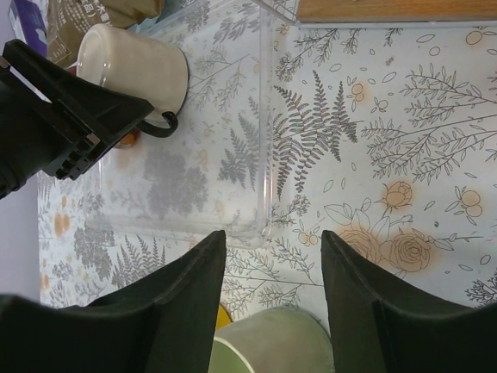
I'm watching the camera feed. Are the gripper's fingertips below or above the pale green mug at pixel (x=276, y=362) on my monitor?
Above.

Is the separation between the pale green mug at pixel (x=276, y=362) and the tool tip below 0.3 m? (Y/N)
Y.

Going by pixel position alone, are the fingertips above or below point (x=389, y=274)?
Above.

